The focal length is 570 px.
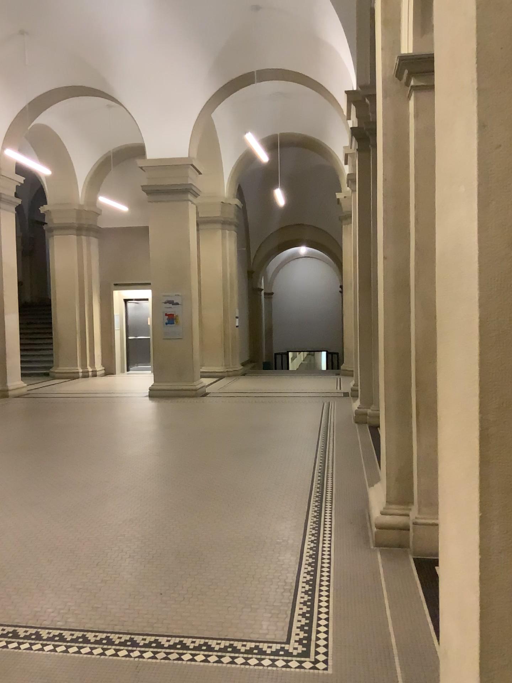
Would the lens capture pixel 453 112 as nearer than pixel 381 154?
Yes

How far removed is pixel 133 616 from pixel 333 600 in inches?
42.3

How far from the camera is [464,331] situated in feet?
4.55

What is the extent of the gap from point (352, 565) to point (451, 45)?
9.72 feet

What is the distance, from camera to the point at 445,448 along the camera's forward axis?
145cm

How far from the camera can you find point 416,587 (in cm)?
319

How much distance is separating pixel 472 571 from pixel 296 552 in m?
2.55

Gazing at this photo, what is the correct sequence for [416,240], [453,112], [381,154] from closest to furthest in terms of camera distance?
[453,112] < [416,240] < [381,154]

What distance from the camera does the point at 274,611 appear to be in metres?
3.00

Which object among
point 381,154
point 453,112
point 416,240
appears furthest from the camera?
point 381,154

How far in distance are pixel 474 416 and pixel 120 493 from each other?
13.5 ft

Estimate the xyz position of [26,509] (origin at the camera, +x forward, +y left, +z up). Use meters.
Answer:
(4.53, 1.83, -1.40)

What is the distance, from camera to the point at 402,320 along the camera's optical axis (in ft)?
12.3

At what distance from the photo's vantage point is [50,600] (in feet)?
10.3

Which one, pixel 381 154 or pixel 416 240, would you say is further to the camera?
pixel 381 154

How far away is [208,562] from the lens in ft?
11.8

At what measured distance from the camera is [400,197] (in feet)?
12.3

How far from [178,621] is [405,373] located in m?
2.04

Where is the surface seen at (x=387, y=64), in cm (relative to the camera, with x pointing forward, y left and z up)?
(387, -90, 185)

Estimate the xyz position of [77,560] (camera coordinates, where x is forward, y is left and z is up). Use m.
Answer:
(3.65, 1.14, -1.46)

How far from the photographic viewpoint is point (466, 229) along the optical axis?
135cm

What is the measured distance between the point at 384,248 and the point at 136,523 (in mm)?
2721
